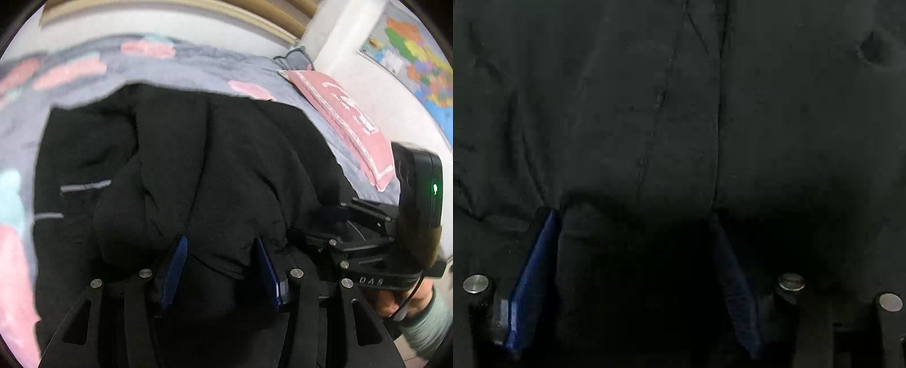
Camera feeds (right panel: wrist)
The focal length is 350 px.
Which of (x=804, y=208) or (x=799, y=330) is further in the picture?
(x=804, y=208)

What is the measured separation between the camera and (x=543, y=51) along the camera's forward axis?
0.393 feet

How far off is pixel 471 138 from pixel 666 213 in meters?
0.08

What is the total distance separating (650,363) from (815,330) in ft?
0.19

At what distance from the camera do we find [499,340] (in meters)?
0.06

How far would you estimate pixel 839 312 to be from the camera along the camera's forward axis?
75 mm

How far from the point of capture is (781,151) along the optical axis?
4.50 inches

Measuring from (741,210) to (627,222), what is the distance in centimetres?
3.7

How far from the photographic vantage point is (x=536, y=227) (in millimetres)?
99

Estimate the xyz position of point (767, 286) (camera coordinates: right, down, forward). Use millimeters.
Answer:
(22, 25, 82)

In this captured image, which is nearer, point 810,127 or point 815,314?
point 815,314

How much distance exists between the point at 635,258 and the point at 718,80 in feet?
0.22

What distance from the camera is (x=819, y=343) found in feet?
0.21

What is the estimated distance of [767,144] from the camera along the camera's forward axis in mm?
115

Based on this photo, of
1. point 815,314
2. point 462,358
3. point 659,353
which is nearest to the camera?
point 462,358

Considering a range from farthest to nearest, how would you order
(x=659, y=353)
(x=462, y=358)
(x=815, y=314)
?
(x=659, y=353), (x=815, y=314), (x=462, y=358)

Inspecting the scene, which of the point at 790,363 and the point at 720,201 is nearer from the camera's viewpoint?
the point at 790,363

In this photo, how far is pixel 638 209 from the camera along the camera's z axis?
112mm

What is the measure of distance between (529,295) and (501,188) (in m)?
0.06

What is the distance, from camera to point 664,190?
112mm

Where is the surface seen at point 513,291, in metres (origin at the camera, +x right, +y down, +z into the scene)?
(-0.037, 0.026, 0.074)

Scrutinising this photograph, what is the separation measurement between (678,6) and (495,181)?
0.10m

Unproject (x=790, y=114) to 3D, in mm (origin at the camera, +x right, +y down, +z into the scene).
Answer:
(38, -22, 115)
